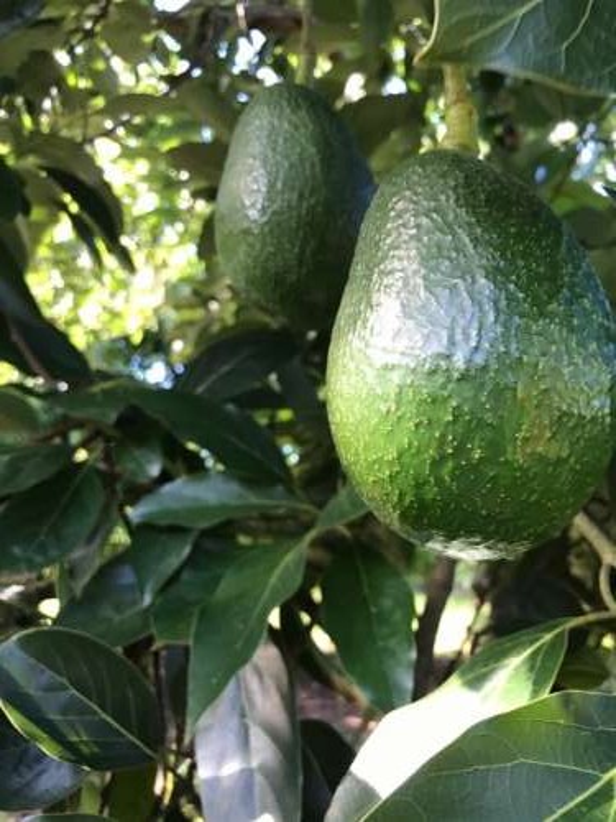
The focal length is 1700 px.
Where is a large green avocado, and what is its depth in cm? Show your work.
Location: (291, 204)
Endpoints: (291, 84), (293, 324)
Size in pixels = √((293 − 291)² + (324 − 84)²) = 240 px
Actual size ≈ 10.8 cm
Depth = focal length × actual size / size in pixels = 1700 × 10.8 / 240 = 76.5 cm
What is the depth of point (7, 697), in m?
0.648
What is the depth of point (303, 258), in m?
0.756
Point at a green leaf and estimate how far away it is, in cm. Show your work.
Location: (189, 424)
Endpoints: (58, 398), (288, 469)
Size in pixels = √((288 − 58)² + (469 − 398)²) = 241 px
Actual size ≈ 11.3 cm
Depth = focal length × actual size / size in pixels = 1700 × 11.3 / 241 = 79.7 cm
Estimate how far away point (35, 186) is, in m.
1.040
